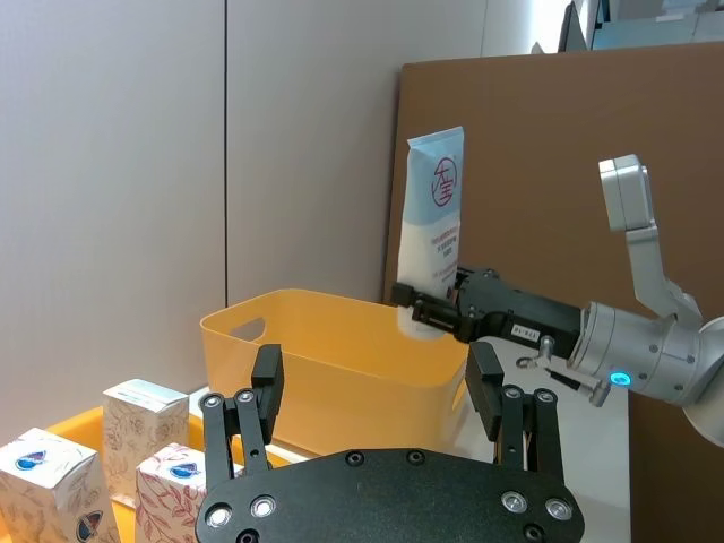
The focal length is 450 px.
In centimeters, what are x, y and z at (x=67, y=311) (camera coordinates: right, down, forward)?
(-28.2, 3.7, 42.4)

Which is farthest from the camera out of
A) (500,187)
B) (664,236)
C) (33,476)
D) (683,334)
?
(500,187)

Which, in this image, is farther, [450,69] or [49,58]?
[450,69]

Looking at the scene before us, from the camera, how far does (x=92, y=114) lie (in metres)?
0.41

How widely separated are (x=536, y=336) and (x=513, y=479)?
0.23 meters

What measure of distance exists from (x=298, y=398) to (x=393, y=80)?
674mm

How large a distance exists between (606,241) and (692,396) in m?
0.46

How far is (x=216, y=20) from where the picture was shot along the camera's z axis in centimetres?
51.1

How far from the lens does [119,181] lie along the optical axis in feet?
1.46

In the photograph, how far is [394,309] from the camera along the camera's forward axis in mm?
609

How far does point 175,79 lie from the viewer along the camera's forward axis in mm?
480

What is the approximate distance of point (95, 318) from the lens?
449 mm

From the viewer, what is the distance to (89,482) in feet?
0.95

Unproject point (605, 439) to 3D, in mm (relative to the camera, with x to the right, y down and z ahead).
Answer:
(310, 210, 558)

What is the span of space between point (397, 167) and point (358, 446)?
62.2cm

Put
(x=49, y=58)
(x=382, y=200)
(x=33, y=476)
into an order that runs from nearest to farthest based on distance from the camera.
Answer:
(x=33, y=476) → (x=49, y=58) → (x=382, y=200)

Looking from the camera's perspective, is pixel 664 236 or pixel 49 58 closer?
pixel 49 58

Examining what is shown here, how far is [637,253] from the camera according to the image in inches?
11.54

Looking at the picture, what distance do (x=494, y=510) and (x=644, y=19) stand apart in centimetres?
304.9

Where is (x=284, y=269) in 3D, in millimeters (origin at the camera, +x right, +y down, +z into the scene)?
(-120, -6, 700)

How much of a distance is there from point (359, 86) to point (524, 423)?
734 millimetres

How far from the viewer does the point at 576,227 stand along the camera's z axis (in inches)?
29.16

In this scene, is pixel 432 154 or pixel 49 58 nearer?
pixel 432 154
